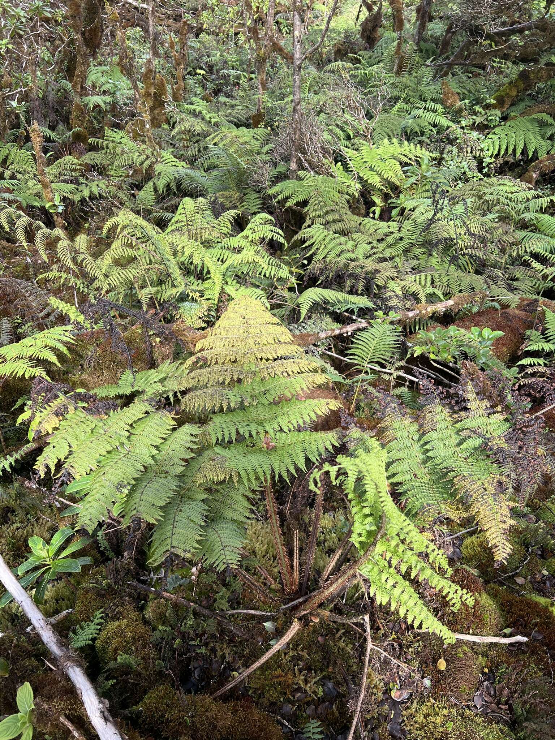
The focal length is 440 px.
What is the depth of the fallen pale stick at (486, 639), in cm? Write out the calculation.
Endpoints: (454, 637), (528, 640)
Physical size ≈ 36.3 cm
Size in the image = √((528 − 454)² + (640 − 637)²) = 74 px
Distance = focal length × physical size ÷ size in the image = 440 × 36.3 ÷ 74 = 215.8 cm
